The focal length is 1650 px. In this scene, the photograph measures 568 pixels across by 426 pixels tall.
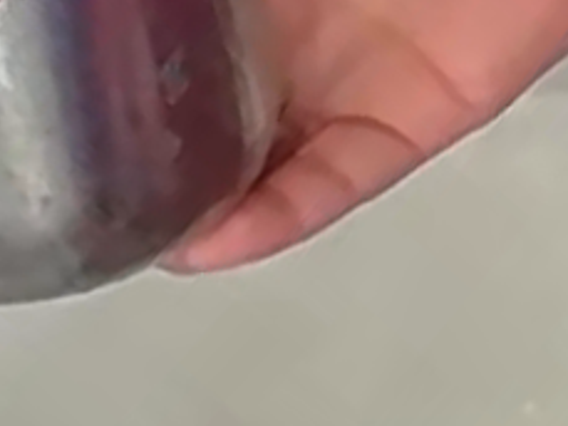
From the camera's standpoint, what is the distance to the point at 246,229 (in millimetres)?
310

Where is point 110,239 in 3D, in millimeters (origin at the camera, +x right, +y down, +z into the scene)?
(-29, 4, 279)

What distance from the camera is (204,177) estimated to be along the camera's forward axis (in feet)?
0.932

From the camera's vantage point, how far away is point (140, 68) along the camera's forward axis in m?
0.270

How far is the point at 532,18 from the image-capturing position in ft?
1.118

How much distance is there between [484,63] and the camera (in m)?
0.340

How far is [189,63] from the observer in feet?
0.896

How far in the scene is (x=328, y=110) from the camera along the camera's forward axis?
0.346 meters

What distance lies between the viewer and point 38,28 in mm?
260

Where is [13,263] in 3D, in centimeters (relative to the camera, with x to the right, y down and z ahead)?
(-4.4, 0.8, 27.8)

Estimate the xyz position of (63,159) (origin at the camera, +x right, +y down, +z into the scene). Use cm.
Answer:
(-3.5, -0.9, 27.0)

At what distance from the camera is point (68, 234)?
0.907 ft
